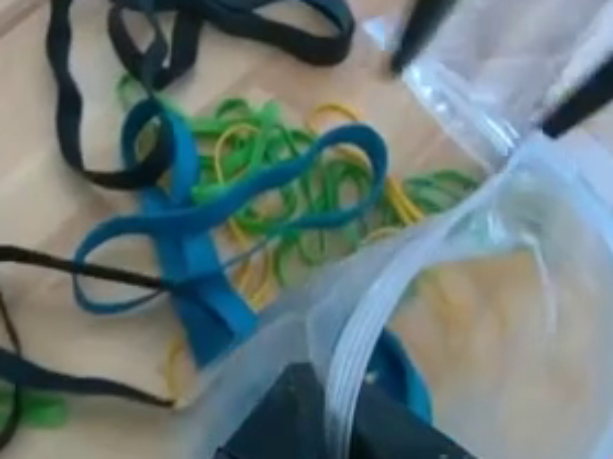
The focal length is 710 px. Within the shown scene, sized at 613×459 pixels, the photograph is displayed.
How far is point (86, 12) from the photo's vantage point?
394 mm

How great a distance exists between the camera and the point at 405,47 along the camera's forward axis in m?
0.251

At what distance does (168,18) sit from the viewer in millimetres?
401

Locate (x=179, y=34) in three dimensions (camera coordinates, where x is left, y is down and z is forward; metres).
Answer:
(0.071, -0.107, 0.393)

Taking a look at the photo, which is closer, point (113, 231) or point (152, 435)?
point (152, 435)

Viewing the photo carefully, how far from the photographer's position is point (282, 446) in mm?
74

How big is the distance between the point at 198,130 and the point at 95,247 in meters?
0.082

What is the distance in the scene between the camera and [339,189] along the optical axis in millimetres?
358

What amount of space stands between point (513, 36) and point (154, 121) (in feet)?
0.749

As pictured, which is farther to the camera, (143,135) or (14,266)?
(143,135)

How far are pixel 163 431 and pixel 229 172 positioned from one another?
13.0 cm

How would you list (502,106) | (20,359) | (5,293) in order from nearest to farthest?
1. (20,359)
2. (5,293)
3. (502,106)

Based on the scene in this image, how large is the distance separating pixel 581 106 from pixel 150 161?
179 millimetres

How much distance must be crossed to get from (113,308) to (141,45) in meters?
0.156

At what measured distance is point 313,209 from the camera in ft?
1.137

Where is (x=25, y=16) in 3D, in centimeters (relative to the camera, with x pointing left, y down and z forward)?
(15.6, -11.8, 38.6)

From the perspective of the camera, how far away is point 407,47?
0.823ft

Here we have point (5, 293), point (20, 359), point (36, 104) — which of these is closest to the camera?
point (20, 359)

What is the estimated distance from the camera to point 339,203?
354mm

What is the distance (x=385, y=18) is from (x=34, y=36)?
0.663 feet

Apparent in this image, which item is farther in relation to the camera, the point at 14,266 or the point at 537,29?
the point at 537,29

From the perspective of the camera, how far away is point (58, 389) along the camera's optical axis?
264 mm

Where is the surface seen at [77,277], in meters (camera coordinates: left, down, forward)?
(0.101, 0.021, 0.306)
